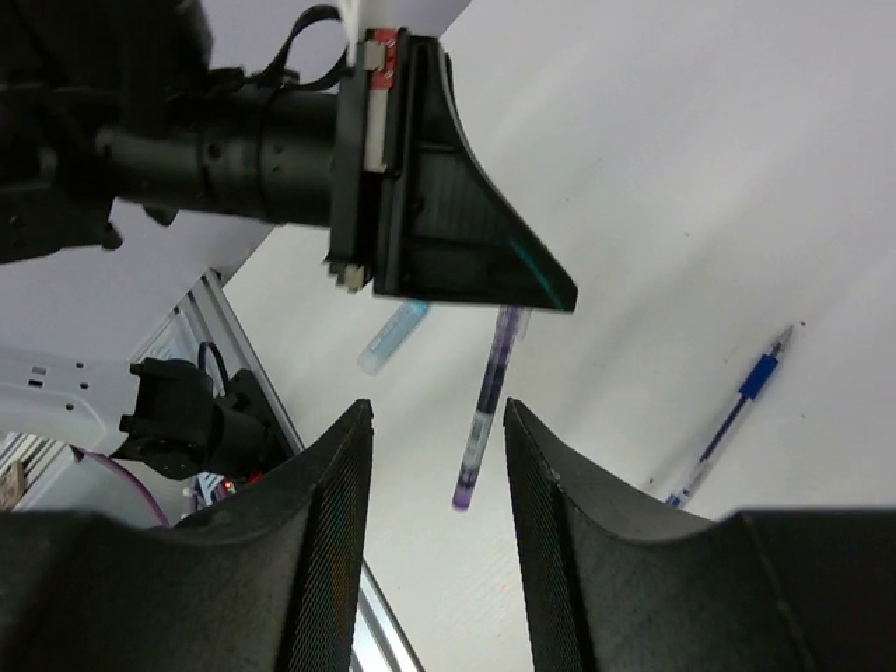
Question: To move the view from the blue pen at (x=766, y=364) over to the purple-ended pen at (x=508, y=315), should the camera pan right or left?
Answer: left

Question: Before grasping, the arm should get the blue pen at (x=766, y=364) into the image centre. Should the camera yaw left or right?
Answer: right

